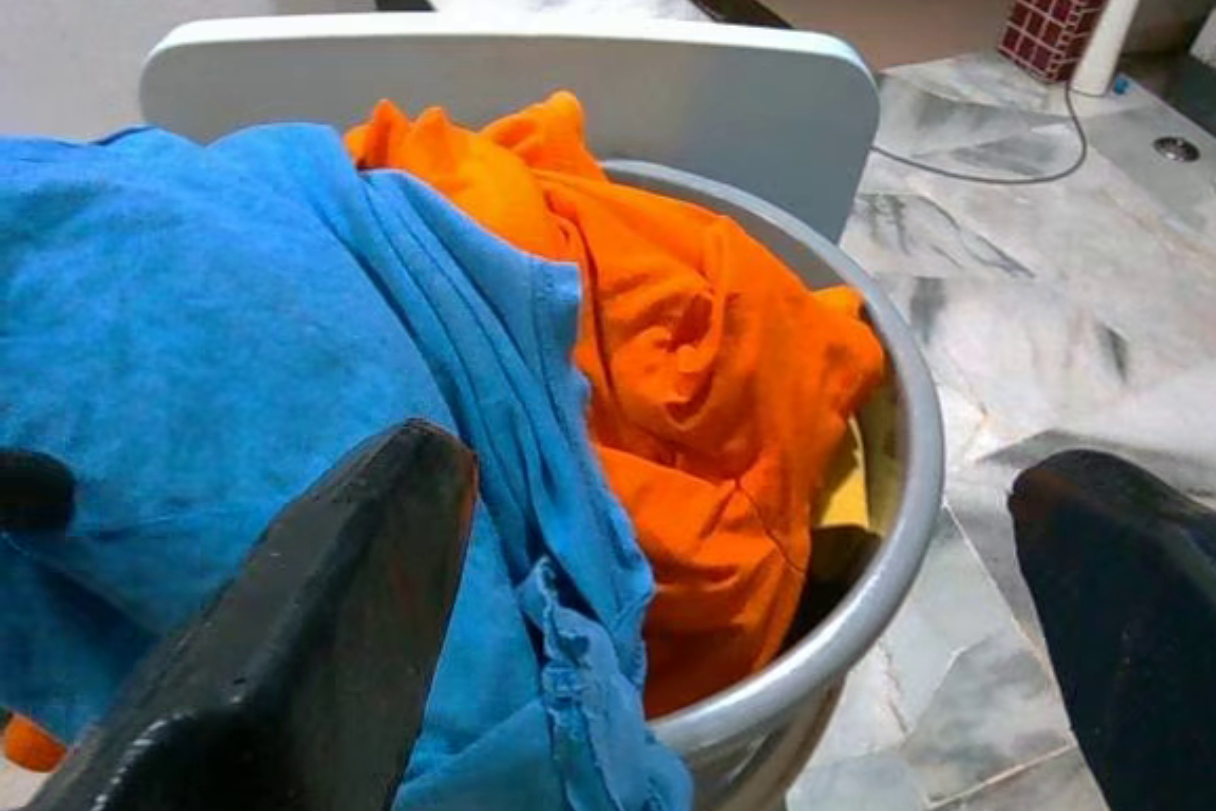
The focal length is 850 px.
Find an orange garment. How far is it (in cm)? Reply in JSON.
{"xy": [727, 372], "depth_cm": 29.4}
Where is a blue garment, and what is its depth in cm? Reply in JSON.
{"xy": [224, 311], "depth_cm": 24.1}
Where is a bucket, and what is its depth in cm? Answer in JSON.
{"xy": [746, 742], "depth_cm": 26.4}
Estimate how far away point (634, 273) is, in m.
0.30
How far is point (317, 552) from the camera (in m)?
0.07
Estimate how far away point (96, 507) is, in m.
0.21
